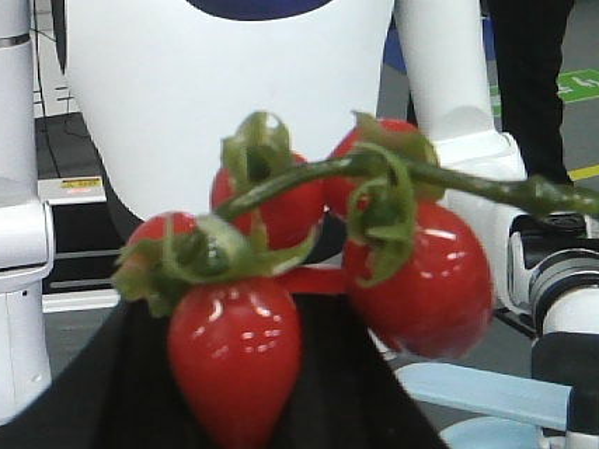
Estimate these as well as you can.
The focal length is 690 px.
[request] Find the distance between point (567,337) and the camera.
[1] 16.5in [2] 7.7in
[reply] [1] 16.5in
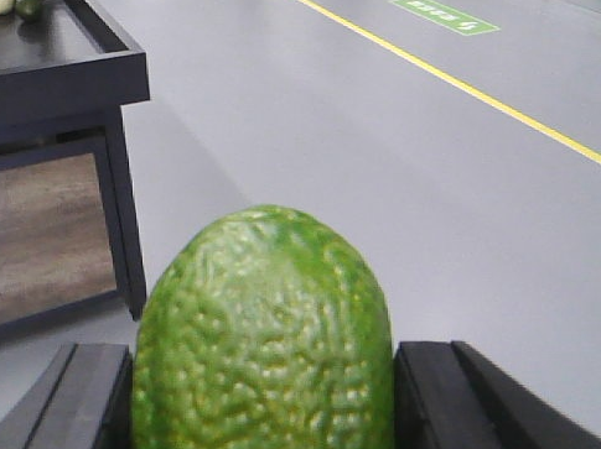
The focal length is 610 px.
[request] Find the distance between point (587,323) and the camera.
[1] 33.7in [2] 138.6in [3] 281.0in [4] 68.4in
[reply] [4] 68.4in
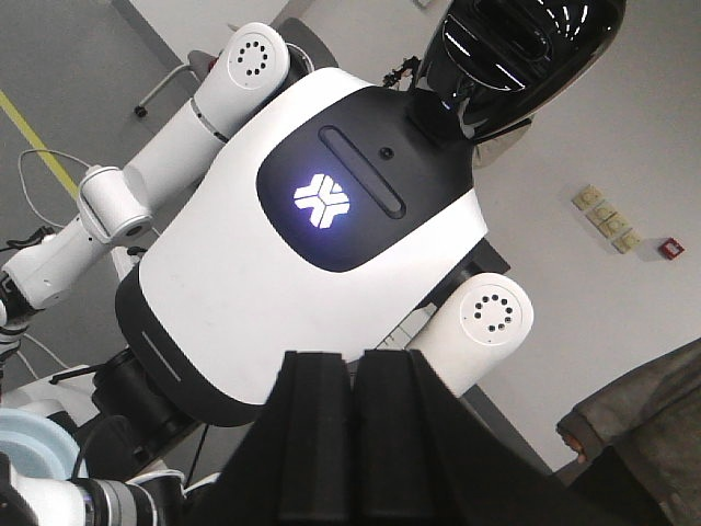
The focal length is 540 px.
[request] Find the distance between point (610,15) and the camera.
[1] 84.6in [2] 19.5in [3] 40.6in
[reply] [2] 19.5in
